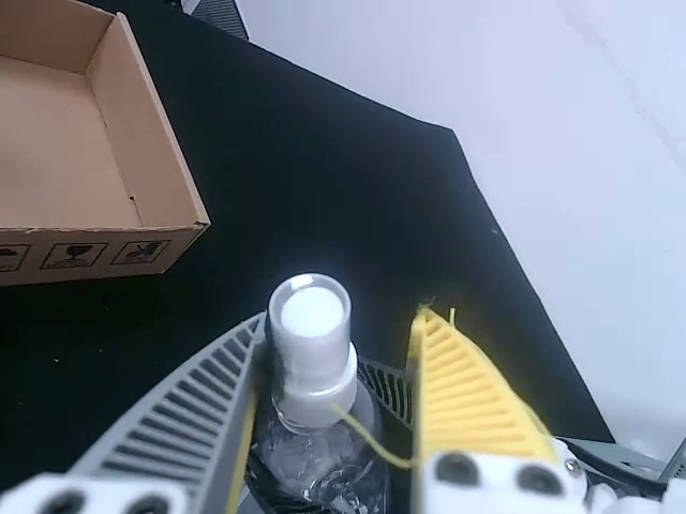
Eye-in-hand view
1. Is pixel (302, 80) more distant from the camera than 1000mm?
no
2. How far does the camera sit from pixel (584, 225)? Give it in mm.
643mm
3. If I'm looking through this camera, how far away is pixel (267, 175)? Give it in mm.
405mm
4. What's nearer the camera in this picture, pixel (518, 215) or pixel (125, 462)?
pixel (125, 462)
5. Would you say pixel (662, 40) or pixel (302, 135) is farther from the camera?
pixel (662, 40)
